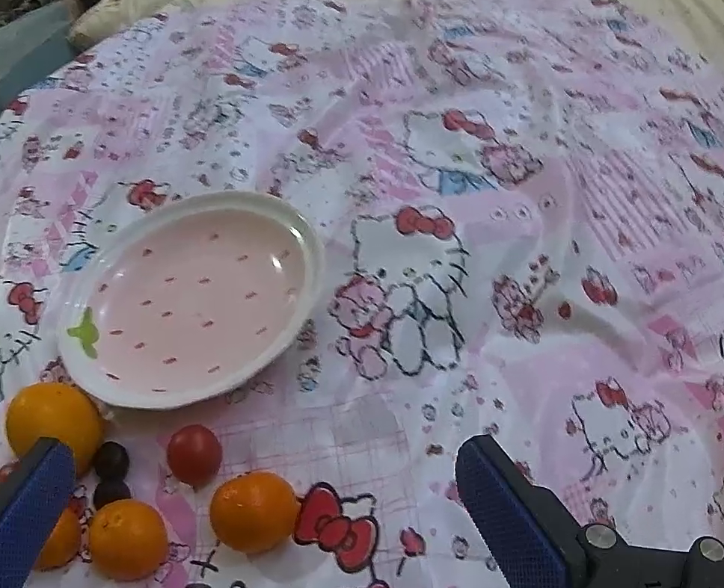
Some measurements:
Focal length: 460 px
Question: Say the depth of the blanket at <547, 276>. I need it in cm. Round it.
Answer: 29 cm

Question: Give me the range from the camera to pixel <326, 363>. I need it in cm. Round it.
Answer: 26 cm

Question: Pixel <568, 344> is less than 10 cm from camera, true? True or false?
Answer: false

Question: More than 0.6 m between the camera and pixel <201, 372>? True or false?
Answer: false

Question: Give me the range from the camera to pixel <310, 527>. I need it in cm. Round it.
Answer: 21 cm

